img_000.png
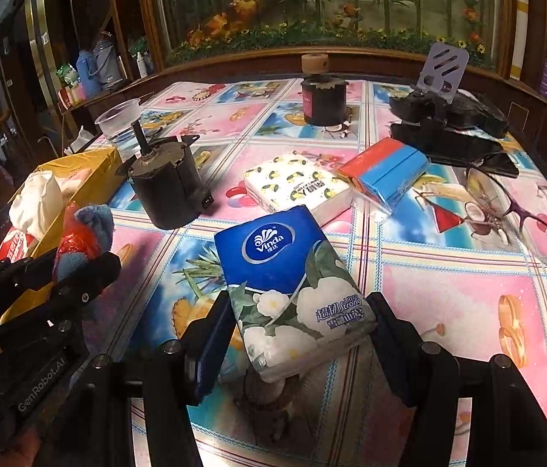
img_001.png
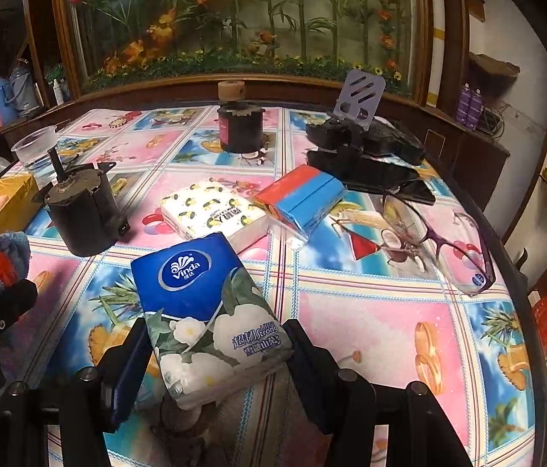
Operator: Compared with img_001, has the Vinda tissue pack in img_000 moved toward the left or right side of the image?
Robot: right
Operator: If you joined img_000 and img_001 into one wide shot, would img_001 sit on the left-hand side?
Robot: no
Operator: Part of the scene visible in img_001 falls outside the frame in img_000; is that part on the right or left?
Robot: right
